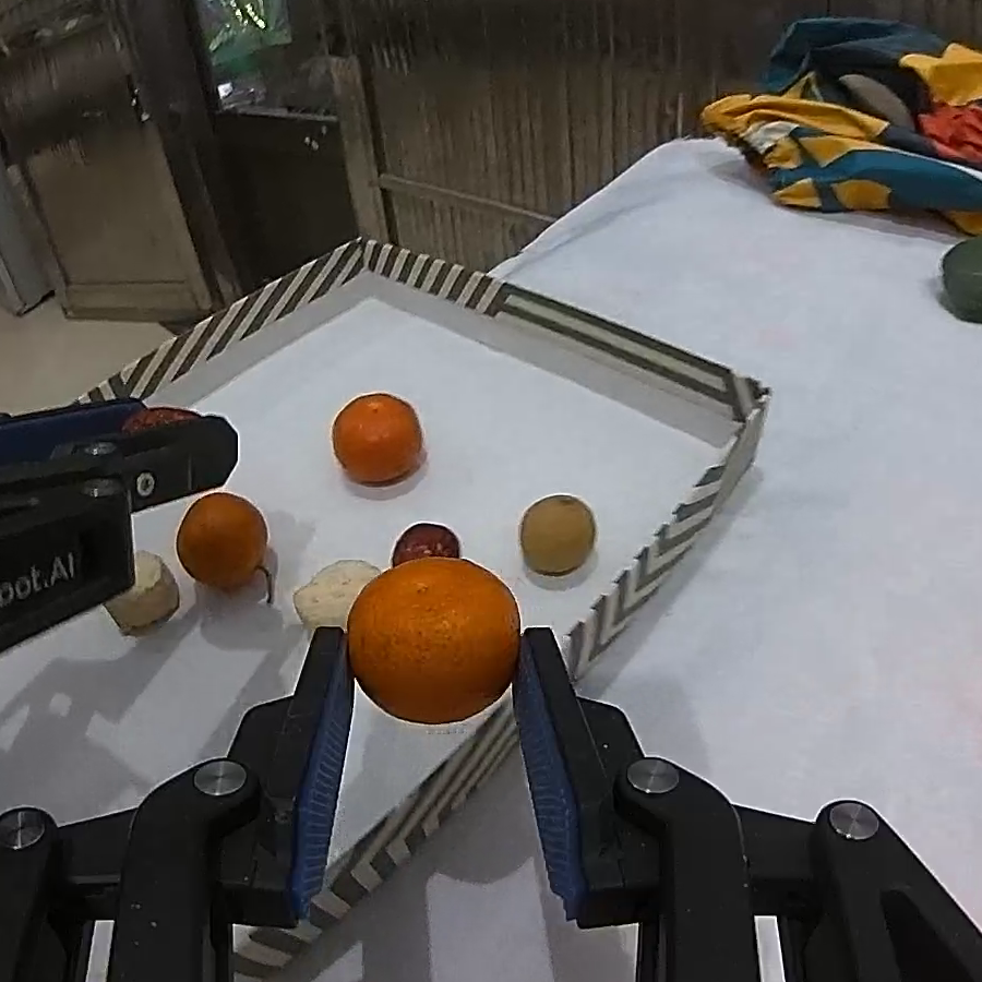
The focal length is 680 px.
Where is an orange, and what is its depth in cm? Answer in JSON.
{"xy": [434, 655], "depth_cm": 10.9}
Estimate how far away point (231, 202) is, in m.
1.821
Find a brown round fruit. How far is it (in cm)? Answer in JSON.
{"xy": [558, 535], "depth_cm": 20.5}
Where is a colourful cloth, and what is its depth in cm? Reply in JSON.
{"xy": [907, 142], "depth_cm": 34.8}
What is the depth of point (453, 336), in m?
0.323
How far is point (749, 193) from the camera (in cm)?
42.7
